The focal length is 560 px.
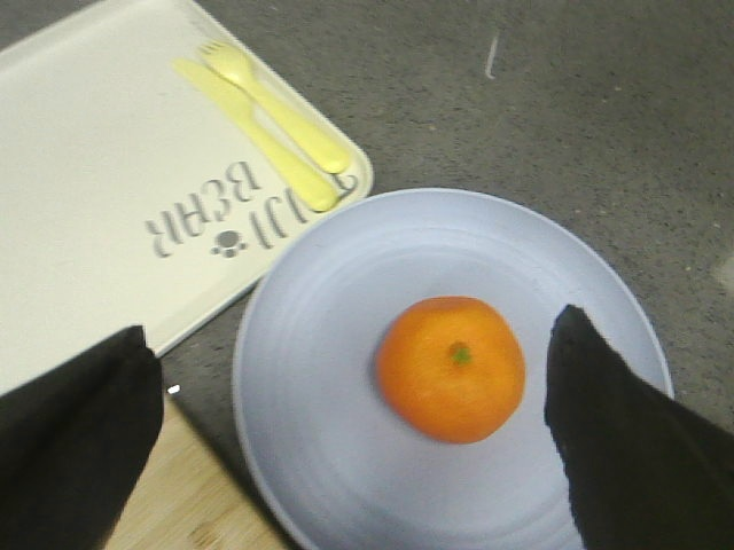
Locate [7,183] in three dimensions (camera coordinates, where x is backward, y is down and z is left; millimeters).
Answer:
(-373, -43, 237)

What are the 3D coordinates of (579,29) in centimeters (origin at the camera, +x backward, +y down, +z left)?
(-45.2, -17.6, -16.9)

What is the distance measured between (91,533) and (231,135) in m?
0.340

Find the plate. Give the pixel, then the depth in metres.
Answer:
(333, 457), 0.292 metres

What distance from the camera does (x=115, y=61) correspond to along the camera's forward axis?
427 millimetres

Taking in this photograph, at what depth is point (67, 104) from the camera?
40.6 centimetres

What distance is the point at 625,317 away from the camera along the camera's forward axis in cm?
30.8

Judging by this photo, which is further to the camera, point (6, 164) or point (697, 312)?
point (6, 164)

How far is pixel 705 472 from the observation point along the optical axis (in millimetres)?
65

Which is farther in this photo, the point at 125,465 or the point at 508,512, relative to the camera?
the point at 508,512

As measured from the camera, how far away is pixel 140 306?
331 millimetres

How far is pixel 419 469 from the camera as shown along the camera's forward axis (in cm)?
29.0

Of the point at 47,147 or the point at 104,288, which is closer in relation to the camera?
the point at 104,288

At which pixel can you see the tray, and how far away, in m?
(92, 149), 0.387 m

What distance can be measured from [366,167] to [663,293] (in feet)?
0.648

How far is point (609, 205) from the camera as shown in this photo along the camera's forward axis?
371mm

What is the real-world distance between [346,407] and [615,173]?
239 mm

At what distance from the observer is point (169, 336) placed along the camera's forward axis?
1.035 ft

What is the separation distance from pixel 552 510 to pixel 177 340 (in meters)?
0.214

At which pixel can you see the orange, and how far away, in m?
(451,368), 0.255 m
